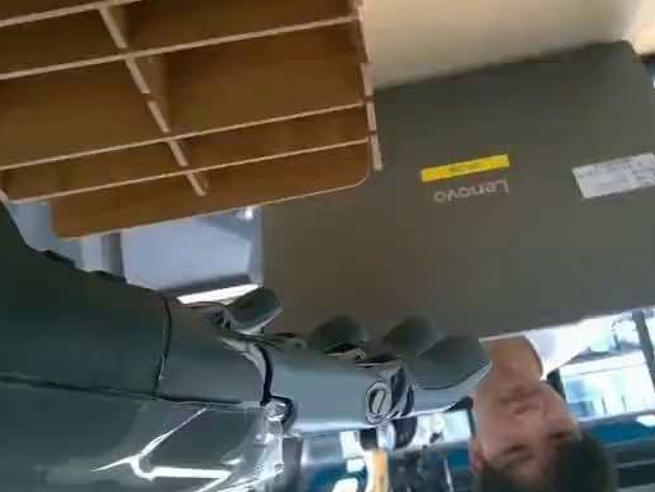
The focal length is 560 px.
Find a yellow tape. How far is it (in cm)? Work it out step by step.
Location: (494, 163)
Endpoints: (422, 175), (510, 160)
Apparent size = sqrt((510 - 422)^2 + (175 - 160)^2) = 89 px
True size: about 7.5 cm
Depth = focal length * true size / apparent size = 560 * 7.5 / 89 = 47.2 cm
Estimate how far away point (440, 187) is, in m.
0.460
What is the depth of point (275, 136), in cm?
29.8
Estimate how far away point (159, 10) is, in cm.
24.4
